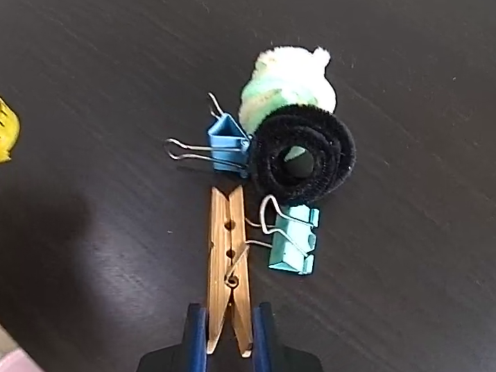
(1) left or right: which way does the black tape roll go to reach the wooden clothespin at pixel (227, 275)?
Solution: Left
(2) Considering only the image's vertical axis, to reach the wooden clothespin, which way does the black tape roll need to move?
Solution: Down
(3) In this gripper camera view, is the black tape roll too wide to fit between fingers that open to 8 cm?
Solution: No
